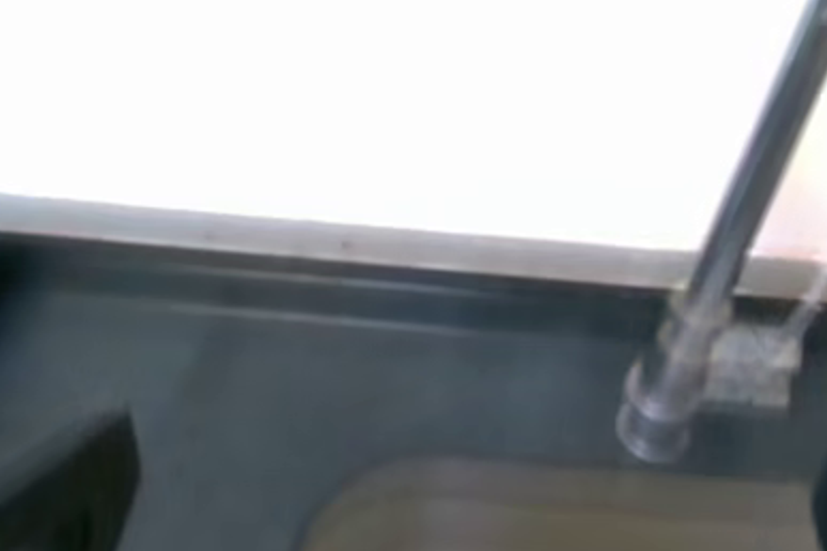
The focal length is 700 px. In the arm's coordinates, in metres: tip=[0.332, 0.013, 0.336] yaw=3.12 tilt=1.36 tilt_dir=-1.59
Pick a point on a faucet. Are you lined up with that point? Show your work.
Faucet: at (768, 142)
Where the gripper would land if lowered straight down: below the picture
Error right in the picture ≈ 0.141 m
Error up in the picture ≈ 0.229 m
Picture right, in the arm's axes = (cos(yaw), sin(yaw)) = (cos(3.12), sin(3.12)) = (-1.000, 0.022)
Picture up, in the arm's axes = (-sin(yaw), cos(yaw)) = (-0.022, -1.000)
Move = error right * picture right + error up * picture up = 0.141 * (-1.000, 0.022) + 0.229 * (-0.022, -1.000) = (-0.146, -0.226) m
New position = tip + move = (0.332, 0.013) + (-0.146, -0.226) = (0.186, -0.213) m
Length of the move = sqrt((-0.146)^2 + (-0.226)^2) = 0.269 m
Lined up (within 0.02 m)? 0.269 >= 0.02, so no
